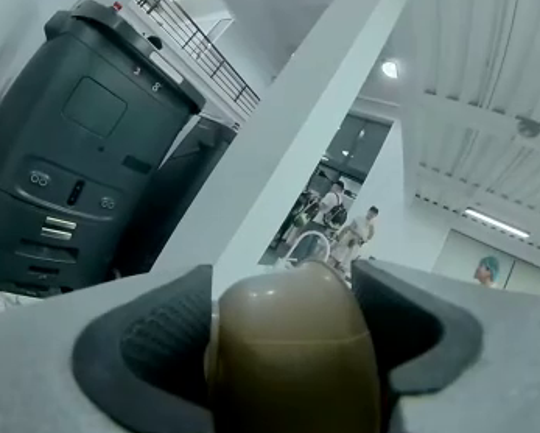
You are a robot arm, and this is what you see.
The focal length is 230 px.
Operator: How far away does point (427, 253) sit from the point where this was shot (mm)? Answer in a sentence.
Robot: From the lens, point (427, 253) is about 4651 millimetres away.
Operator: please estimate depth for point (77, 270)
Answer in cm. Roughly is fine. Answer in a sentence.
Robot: Point (77, 270) has a depth from the camera of 74 centimetres.
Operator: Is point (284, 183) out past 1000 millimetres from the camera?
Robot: no
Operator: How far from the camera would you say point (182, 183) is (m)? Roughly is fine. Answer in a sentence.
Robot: Seen from the camera, point (182, 183) lies at a depth of 1.06 metres.
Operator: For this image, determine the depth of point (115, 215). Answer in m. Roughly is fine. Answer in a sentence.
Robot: Point (115, 215) has a depth from the camera of 0.76 metres.
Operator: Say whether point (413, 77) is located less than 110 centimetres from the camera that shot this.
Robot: no
